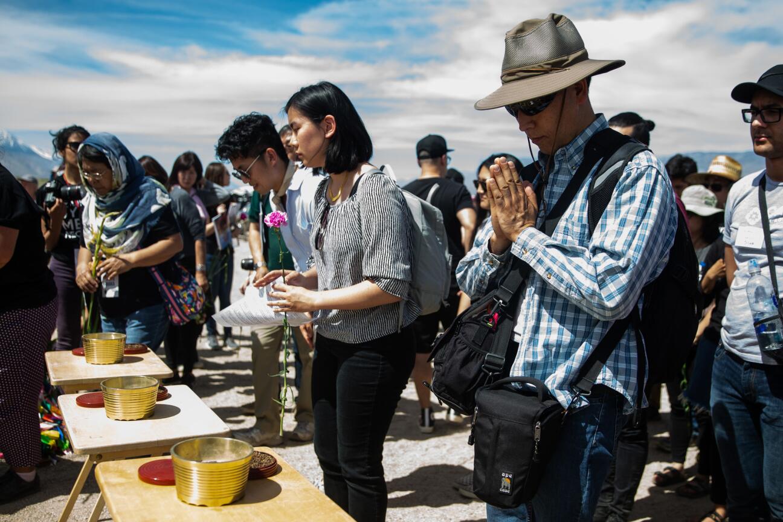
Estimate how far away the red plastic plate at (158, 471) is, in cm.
183.8
